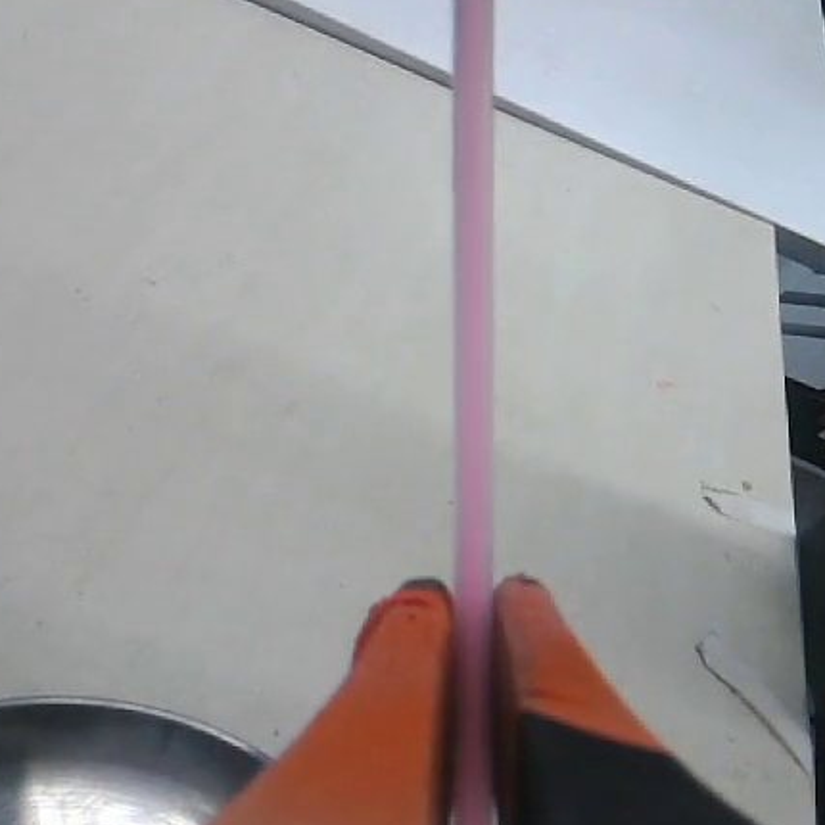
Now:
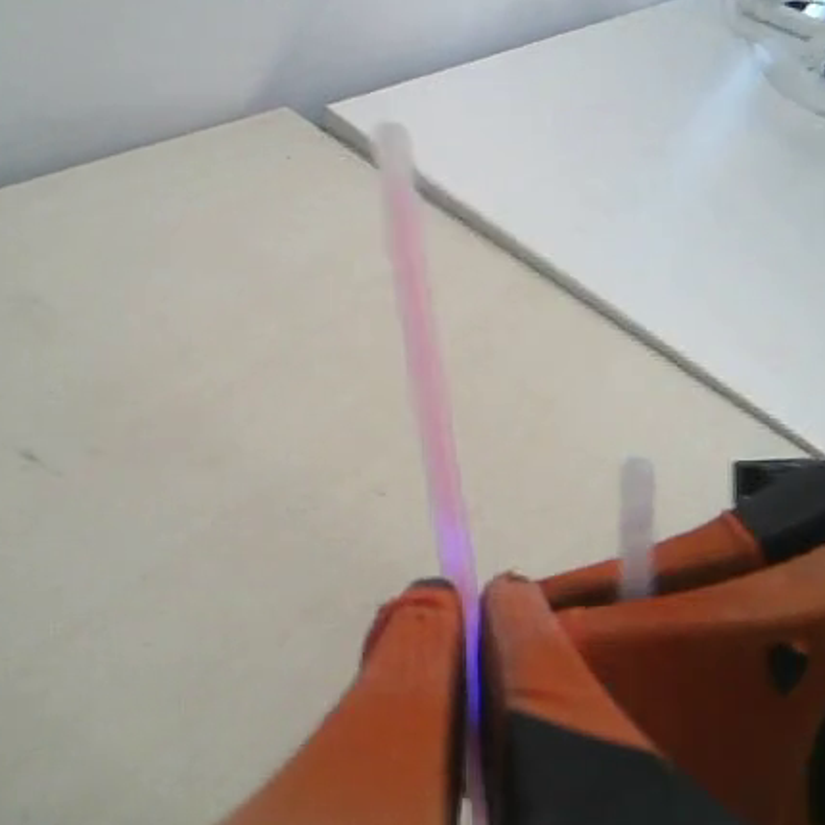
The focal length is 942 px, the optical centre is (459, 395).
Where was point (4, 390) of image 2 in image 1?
out of view
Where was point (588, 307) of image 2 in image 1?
[341, 36]
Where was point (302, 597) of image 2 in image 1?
[88, 396]
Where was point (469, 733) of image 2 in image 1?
on the gripper
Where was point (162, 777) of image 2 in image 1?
out of view
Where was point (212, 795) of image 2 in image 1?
[38, 605]
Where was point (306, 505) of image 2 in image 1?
[68, 304]
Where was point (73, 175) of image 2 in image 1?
out of view
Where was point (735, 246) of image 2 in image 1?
out of view
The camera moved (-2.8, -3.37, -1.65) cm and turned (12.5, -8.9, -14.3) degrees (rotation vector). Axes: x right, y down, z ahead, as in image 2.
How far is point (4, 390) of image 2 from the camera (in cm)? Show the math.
Same point in image 1: out of view, so can't triangulate
Depth by eye: about 44.6 cm
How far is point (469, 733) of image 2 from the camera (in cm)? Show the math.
Same point in image 1: it moves with the camera, so can't triangulate
Depth by eye: about 10.8 cm
